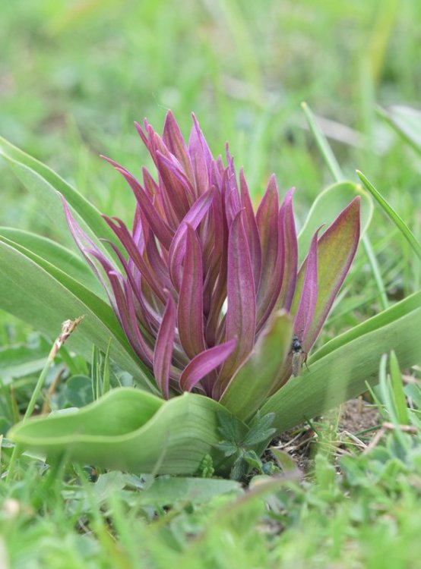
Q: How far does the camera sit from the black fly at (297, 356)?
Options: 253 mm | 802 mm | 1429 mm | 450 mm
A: 253 mm
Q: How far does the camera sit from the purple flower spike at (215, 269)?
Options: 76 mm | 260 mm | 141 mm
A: 260 mm
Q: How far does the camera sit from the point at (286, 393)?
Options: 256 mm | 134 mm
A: 256 mm
